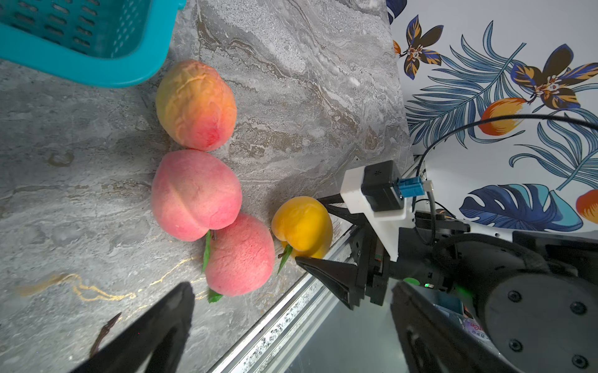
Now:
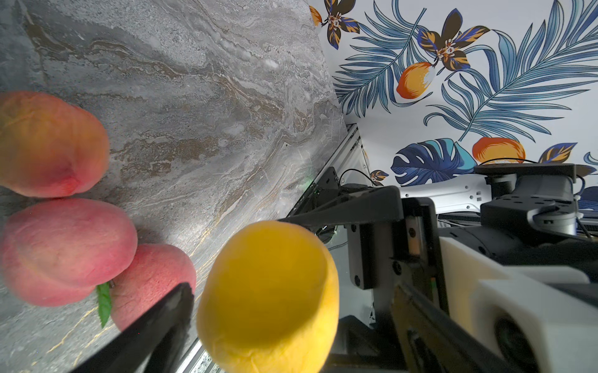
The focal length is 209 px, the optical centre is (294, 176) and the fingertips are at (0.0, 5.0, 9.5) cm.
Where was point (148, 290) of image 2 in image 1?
[243, 250]
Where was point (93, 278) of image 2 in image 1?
[213, 220]
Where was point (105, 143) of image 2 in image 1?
[236, 113]
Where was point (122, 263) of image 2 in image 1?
[232, 216]
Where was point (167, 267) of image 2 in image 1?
[258, 235]
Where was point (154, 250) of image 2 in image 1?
[249, 218]
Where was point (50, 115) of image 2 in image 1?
[214, 80]
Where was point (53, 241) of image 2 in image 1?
[196, 177]
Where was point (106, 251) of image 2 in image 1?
[227, 200]
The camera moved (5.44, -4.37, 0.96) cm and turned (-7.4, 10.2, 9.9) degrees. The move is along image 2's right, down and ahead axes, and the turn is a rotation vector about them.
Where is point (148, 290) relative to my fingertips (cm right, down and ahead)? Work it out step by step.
In image 1: (243, 250)
Lens distortion: small
With the camera's turn undone = (243, 250) rotated by (7.4, -10.2, -9.9) degrees = (216, 235)
Shift in x = 216 - 148 = 68 px
Pixels from centre = 216 - 294 = -78 px
Depth = (focal length * move right - pixels from centre * move ahead) / shift = (209 * 5.44 - (-78) * 0.96) / 68 = (1136.96 - (-74.88)) / 68 = 1211.84 / 68 = 17.8 cm
Right of the camera ≈ -12.4 cm
Down from the camera ≈ 9.1 cm
From the fingertips = (right, down, depth) - fingertips = (-12.4, 9.1, 17.8) - (0.0, 5.0, 9.5) = (-12.4, 4.1, 8.3) cm
Between the fingers? no
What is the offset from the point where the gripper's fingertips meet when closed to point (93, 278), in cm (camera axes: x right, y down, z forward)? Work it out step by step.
In image 1: (213, 220)
Lens distortion: small
With the camera's turn undone = (213, 220) rotated by (7.4, -10.2, -9.9) degrees = (177, 212)
Shift in x = 177 - 93 = 84 px
Pixels from centre = 177 - 294 = -117 px
Depth = (focal length * move right - pixels from centre * move ahead) / shift = (209 * 5.44 - (-117) * 0.96) / 84 = (1136.96 - (-112.32)) / 84 = 1249.28 / 84 = 14.9 cm
Right of the camera ≈ -14.3 cm
Down from the camera ≈ 6.8 cm
From the fingertips = (right, down, depth) - fingertips = (-14.3, 6.8, 14.9) - (0.0, 5.0, 9.5) = (-14.3, 1.8, 5.4) cm
Between the fingers? no
